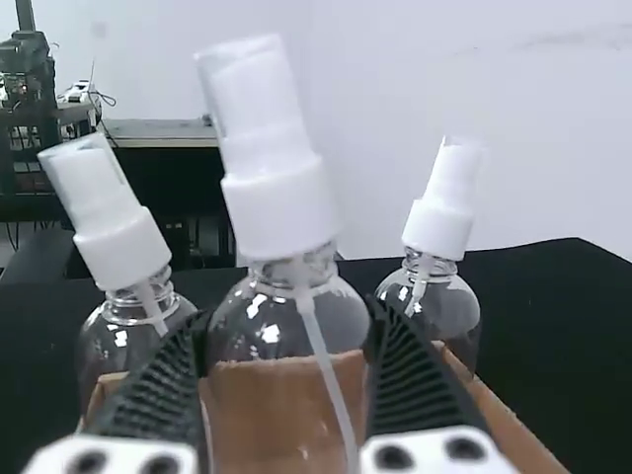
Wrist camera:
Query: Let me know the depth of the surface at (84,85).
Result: 147.8 centimeters
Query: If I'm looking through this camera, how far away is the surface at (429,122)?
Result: 83.7 centimeters
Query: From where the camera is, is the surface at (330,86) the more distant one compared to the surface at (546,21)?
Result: yes
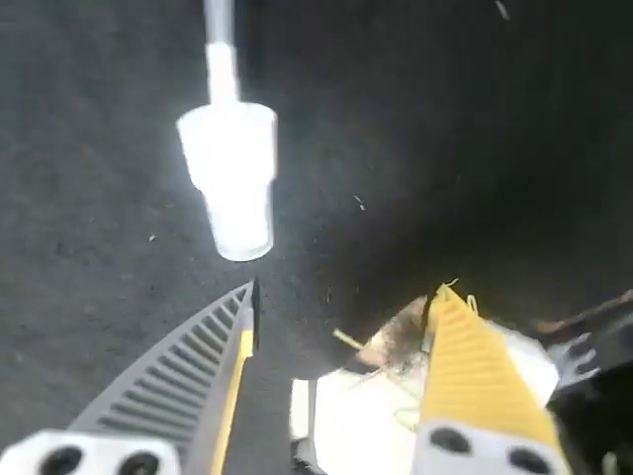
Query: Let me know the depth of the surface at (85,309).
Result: 16.0 centimeters
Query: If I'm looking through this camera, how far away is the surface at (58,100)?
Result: 12.2 centimeters
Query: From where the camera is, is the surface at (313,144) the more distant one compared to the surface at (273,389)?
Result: no
